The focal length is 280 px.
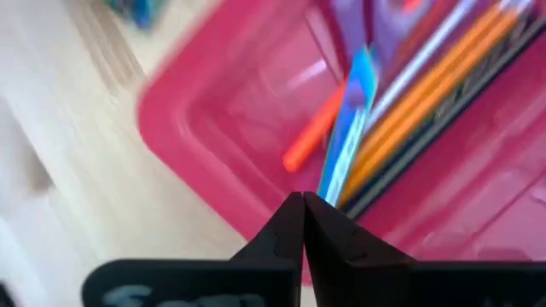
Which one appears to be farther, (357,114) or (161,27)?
(161,27)

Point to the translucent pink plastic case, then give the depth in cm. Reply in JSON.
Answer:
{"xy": [256, 153], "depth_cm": 17.0}

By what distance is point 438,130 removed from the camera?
15.0cm

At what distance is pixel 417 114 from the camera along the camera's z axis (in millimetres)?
151

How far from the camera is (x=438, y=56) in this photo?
0.487 ft

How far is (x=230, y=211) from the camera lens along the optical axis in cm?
14.5

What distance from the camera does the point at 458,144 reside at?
0.482ft

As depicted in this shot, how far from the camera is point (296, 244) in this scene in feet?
0.214

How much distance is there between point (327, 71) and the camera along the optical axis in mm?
163

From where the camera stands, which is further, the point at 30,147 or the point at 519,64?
the point at 30,147

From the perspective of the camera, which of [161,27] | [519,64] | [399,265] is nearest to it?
[399,265]

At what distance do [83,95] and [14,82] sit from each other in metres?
0.047

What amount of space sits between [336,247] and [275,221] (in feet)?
0.066

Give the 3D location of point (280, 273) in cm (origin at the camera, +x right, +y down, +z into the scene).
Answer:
(0.1, 1.5, 3.5)

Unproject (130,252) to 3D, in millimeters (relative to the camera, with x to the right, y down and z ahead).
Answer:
(-95, 65, 182)

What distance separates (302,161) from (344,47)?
71 millimetres

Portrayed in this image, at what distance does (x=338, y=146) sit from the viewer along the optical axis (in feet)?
0.494

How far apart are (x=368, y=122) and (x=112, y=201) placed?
168mm
